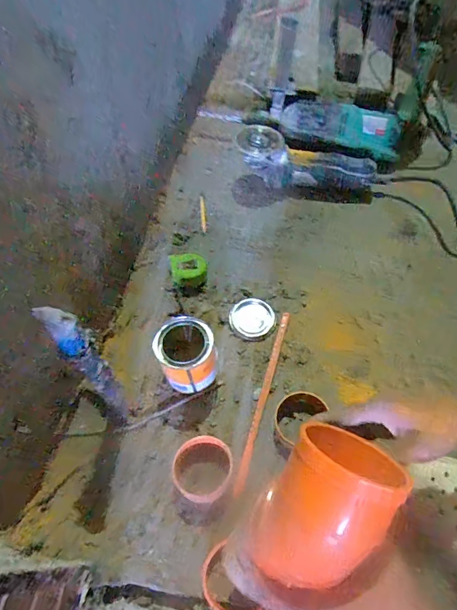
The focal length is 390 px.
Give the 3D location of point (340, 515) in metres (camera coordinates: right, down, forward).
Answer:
(0.102, 0.191, 0.327)

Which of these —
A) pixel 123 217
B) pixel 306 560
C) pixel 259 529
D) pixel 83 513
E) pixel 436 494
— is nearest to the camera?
pixel 306 560

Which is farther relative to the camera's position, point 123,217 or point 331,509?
point 123,217

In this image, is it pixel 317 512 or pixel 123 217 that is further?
pixel 123 217

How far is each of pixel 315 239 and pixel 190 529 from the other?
0.489 meters

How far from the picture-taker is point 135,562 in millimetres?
487

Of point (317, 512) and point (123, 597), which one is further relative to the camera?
point (123, 597)

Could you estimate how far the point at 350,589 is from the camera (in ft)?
0.920

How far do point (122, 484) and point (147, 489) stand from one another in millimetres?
38

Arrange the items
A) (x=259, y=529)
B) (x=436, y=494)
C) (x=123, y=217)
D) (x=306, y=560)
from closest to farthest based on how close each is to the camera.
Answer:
(x=306, y=560), (x=259, y=529), (x=436, y=494), (x=123, y=217)

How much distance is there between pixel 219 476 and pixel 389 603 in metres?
0.286

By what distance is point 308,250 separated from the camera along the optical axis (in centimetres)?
67.2

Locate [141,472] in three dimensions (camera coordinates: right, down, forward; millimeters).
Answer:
(-126, 247, 555)

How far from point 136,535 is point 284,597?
0.932 ft

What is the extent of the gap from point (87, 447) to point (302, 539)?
0.374m

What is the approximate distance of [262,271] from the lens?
2.296ft

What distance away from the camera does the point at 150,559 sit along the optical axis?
49.0cm

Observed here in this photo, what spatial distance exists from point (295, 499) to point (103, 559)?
300mm

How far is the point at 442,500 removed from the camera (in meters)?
0.464

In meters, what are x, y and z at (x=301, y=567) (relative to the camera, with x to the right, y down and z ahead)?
(0.062, 0.222, 0.303)

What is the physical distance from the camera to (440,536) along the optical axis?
1.447 ft

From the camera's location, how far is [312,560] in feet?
1.002

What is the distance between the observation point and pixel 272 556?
0.317 metres
